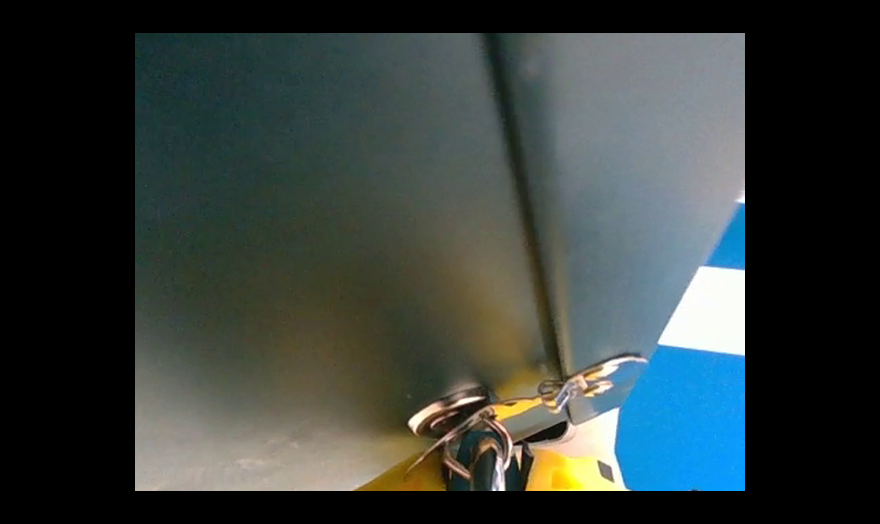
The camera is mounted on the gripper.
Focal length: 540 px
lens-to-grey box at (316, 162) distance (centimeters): 3.3
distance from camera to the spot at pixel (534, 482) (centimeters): 7.8
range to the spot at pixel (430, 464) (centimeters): 8.4
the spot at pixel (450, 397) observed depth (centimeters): 7.7
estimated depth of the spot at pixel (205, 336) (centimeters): 4.5
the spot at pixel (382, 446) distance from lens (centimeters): 8.8
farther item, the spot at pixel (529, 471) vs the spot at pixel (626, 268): spot at pixel (529, 471)
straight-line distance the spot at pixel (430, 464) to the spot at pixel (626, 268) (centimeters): 4.6
